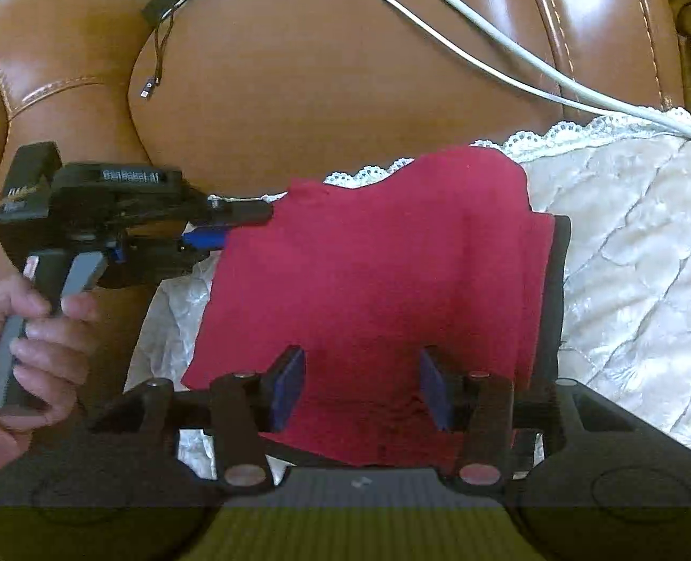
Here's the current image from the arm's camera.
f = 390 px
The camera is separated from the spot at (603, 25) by 7.2in.
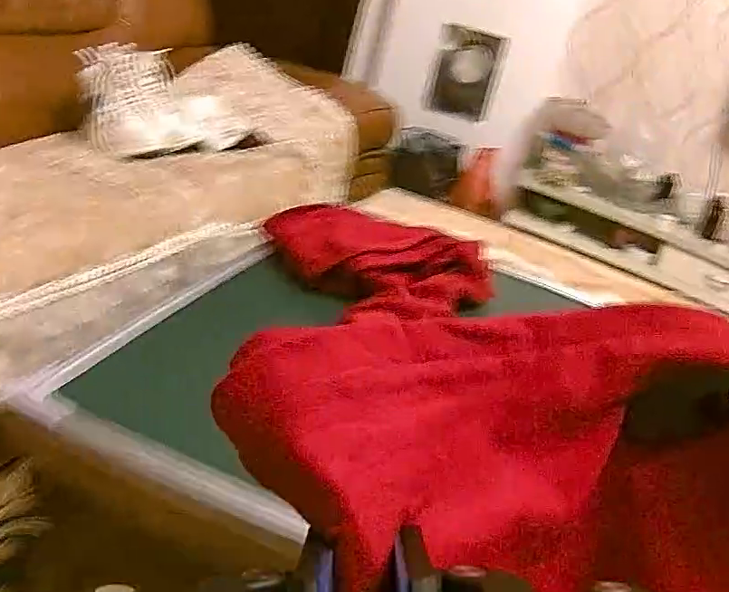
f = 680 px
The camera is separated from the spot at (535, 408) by 6.8in.
